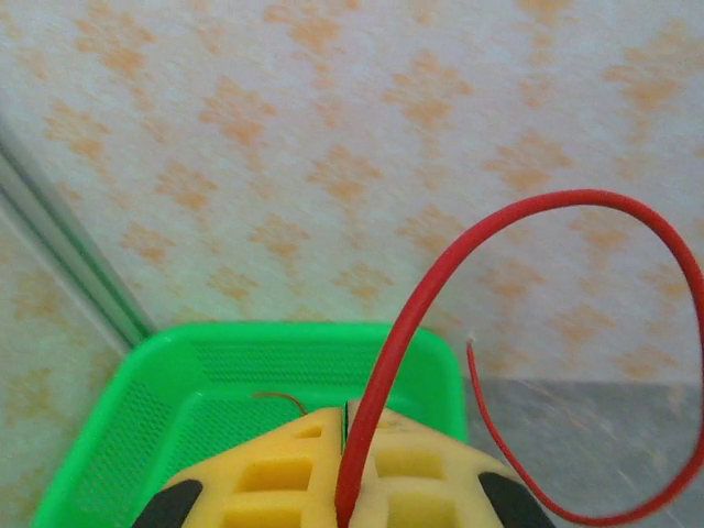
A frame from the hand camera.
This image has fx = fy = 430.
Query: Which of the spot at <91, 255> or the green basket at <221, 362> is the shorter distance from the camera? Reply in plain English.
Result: For the spot at <91, 255> versus the green basket at <221, 362>, closer to the camera is the spot at <91, 255>.
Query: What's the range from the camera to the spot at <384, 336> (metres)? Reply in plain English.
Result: From the lens, the spot at <384, 336> is about 0.46 m away.
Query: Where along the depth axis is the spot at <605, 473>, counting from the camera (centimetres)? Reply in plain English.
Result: From the lens, the spot at <605, 473> is about 42 cm away.
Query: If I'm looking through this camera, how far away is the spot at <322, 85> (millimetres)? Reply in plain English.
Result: The estimated depth of the spot at <322, 85> from the camera is 304 mm.
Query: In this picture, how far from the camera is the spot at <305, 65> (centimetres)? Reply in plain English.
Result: The z-distance from the camera to the spot at <305, 65> is 30 cm.
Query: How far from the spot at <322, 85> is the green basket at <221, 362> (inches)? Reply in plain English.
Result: From the green basket at <221, 362> to the spot at <322, 85> it is 14 in.
